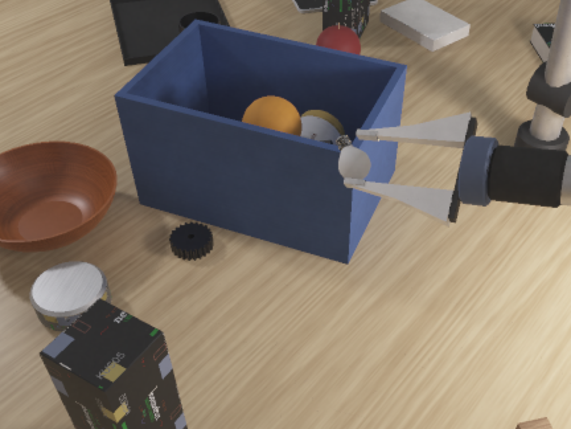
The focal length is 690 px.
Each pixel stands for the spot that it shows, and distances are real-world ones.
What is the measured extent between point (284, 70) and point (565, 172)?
1.546 ft

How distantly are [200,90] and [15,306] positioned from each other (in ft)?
1.290

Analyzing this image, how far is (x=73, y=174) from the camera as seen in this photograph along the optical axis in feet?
3.166

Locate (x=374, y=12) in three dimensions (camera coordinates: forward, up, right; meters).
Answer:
(1.348, 0.384, 0.172)

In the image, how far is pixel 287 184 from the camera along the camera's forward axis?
2.679 feet

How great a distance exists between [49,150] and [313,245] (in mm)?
385

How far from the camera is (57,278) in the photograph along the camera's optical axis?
31.87 inches

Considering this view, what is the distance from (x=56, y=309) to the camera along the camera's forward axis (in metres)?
0.776

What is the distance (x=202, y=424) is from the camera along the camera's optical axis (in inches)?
27.62

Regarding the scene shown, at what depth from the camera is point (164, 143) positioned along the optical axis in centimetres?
85.8

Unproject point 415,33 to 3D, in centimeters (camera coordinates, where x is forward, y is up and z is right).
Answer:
(125.5, 32.2, 23.4)

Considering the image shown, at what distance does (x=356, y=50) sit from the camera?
1158 millimetres

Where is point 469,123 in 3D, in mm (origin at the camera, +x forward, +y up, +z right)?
(645, 85, 173)

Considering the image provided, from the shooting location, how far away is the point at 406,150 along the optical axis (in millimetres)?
1032

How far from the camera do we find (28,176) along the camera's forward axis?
0.960 m
